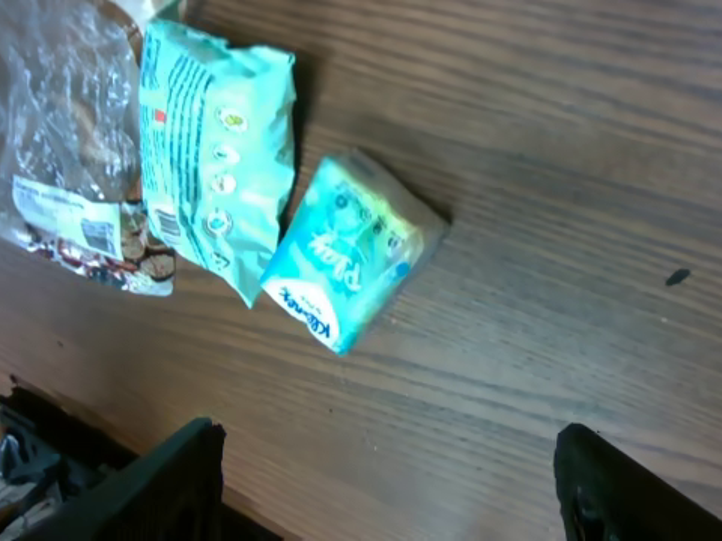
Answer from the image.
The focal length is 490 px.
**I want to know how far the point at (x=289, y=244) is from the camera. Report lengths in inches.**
~8.0 in

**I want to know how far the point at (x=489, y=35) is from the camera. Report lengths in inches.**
~6.4 in

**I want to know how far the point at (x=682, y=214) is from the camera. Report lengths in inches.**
~6.1 in

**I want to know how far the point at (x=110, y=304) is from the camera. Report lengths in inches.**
~13.0 in

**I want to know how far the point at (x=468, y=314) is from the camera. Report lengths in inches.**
~8.2 in

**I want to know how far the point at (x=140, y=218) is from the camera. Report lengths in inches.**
~10.1 in

